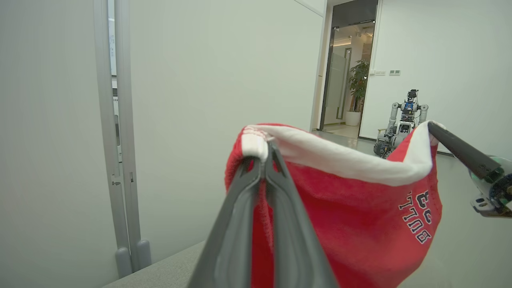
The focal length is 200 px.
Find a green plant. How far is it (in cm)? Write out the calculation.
Location: (358, 81)
Edge pixels: (353, 111), (361, 60)
Size in the image = √((361 - 353)² + (111 - 60)²) = 52 px
Real size ≈ 118.3 cm
Depth = focal length · real size / size in the image = 200 · 118.3 / 52 = 455.0 cm
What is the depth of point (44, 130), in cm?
46.8
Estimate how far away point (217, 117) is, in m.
0.79
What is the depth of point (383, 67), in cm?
346.7
